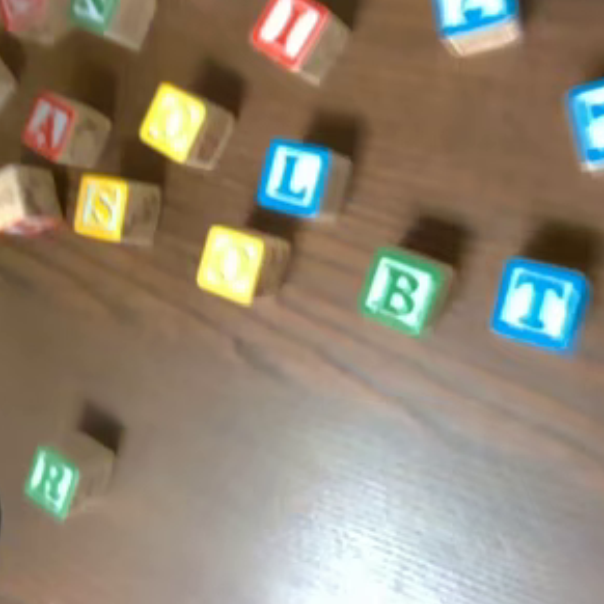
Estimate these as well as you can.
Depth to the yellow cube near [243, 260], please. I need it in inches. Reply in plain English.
Looking through the camera, the yellow cube near [243, 260] is about 12.1 in away.
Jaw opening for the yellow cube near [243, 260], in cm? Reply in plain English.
The yellow cube near [243, 260] is roughly 3.8 cm across.
